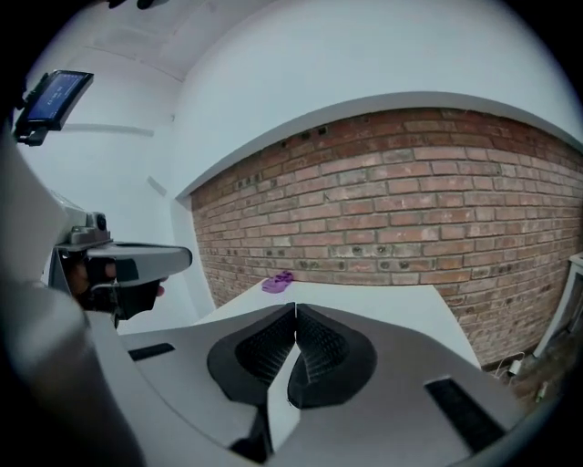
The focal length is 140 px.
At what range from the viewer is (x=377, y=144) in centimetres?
42.0

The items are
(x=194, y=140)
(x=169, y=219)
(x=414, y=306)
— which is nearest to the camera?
(x=414, y=306)

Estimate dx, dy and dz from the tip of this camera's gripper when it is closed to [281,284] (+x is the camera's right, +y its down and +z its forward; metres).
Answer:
(-0.052, 0.173, 0.509)

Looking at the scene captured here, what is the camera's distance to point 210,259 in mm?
1061

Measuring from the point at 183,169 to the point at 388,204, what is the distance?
1314 millimetres

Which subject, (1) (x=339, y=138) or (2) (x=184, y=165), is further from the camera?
(2) (x=184, y=165)

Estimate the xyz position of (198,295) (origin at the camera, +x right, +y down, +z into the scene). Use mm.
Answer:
(-936, 580, 1116)

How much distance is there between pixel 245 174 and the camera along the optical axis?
73.0 centimetres

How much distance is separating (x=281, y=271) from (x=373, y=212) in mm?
516

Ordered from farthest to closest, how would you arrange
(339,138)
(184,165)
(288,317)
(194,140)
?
(184,165), (194,140), (339,138), (288,317)

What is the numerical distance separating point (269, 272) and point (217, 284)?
2.193ft

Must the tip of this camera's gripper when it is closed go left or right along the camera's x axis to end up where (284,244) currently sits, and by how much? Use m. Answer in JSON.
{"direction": "left", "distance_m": 0.042}

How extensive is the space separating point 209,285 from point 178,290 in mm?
336

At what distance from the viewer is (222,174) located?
32.61 inches

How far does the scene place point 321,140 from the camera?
0.51 metres

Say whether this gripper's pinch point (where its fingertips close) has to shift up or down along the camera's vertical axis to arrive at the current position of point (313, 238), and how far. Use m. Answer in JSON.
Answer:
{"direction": "up", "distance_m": 0.038}

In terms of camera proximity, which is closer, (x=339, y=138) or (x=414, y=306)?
(x=414, y=306)

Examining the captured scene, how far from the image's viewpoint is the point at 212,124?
61.1cm

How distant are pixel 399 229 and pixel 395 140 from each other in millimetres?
338

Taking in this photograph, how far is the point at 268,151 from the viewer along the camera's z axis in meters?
0.64

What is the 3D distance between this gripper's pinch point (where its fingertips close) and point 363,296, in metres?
0.48

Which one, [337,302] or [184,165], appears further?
[184,165]

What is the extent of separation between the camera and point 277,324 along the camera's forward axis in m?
0.08

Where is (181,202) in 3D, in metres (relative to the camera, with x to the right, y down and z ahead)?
(-1.036, -0.296, 1.041)

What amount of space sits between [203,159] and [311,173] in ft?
2.18

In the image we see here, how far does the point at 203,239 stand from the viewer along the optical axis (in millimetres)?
1071

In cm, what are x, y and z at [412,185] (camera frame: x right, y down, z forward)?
(42.3, -17.9, 39.2)
